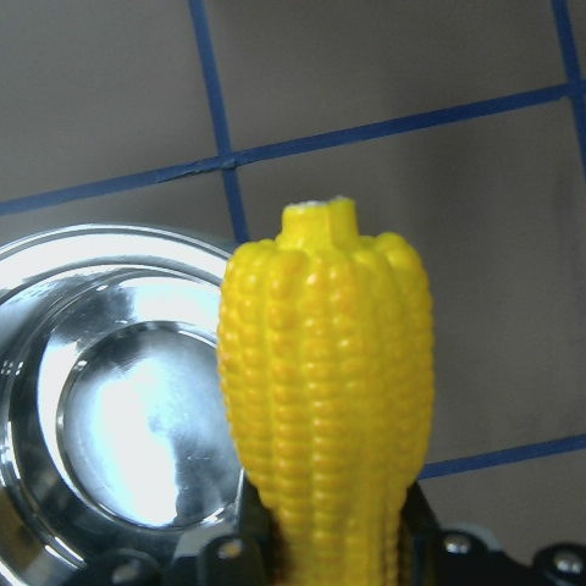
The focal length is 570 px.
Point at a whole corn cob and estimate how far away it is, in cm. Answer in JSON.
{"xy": [326, 336], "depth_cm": 11.5}
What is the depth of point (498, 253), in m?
0.39
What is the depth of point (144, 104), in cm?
39.0
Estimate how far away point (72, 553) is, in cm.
34.1
